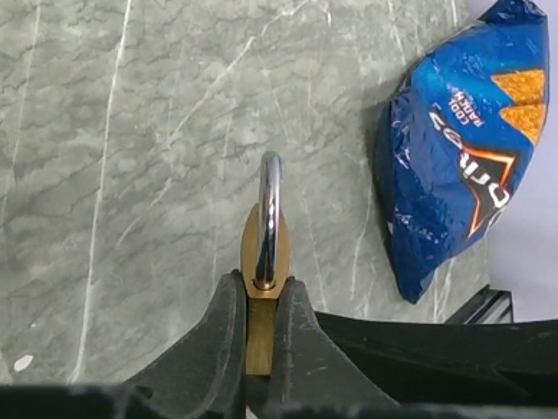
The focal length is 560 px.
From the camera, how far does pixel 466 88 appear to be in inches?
19.64

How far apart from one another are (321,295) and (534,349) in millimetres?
258

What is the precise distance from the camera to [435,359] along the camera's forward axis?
14.5 centimetres

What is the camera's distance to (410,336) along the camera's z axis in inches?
6.12

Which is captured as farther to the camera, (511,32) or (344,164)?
(511,32)

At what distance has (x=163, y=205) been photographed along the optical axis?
28.7 cm

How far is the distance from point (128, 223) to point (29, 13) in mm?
100

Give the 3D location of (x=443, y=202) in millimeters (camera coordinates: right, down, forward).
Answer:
(127, -5, 431)

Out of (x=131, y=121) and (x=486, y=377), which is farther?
(x=131, y=121)

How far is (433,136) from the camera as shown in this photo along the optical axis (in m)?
0.434

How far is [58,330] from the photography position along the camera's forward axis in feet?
0.800

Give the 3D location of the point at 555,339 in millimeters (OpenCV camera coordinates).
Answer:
(67, 31, 133)

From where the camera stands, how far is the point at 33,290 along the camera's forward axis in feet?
0.775

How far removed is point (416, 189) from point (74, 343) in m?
0.266

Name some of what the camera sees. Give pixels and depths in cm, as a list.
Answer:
- small brass padlock (265, 252): 14.2 cm

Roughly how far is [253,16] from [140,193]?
0.439ft

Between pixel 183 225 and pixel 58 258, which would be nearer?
pixel 58 258

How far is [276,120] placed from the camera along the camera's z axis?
35.3 cm
